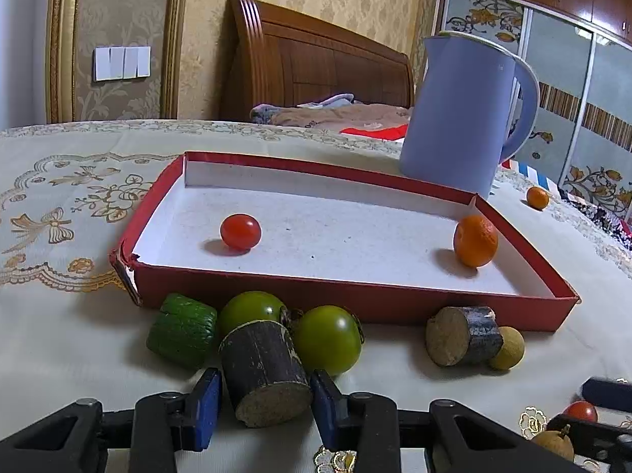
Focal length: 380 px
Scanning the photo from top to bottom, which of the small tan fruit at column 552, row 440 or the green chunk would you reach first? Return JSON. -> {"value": "the green chunk"}
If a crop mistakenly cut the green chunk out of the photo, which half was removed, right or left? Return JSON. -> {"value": "left"}
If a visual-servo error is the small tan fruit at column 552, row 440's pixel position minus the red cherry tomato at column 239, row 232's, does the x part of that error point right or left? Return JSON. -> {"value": "right"}
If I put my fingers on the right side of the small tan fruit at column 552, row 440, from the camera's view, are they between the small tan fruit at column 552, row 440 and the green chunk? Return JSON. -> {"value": "no"}
